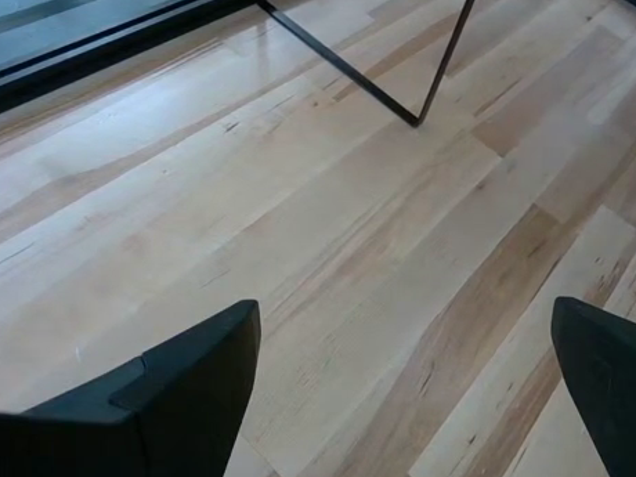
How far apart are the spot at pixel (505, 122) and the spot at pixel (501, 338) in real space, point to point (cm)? 21.0 cm.
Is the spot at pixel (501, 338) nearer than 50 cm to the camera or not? Yes.
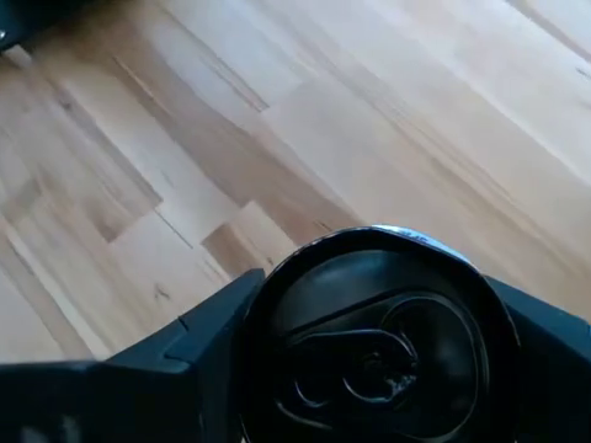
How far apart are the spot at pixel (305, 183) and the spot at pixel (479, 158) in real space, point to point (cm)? 12.5 cm.
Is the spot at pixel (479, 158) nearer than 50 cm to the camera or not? Yes.
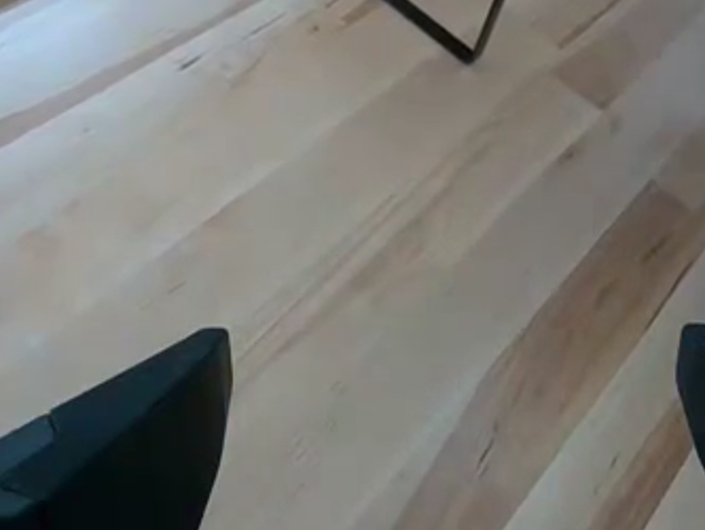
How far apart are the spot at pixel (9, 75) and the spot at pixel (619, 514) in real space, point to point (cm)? 33.6 cm.
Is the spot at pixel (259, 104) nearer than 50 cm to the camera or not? Yes.
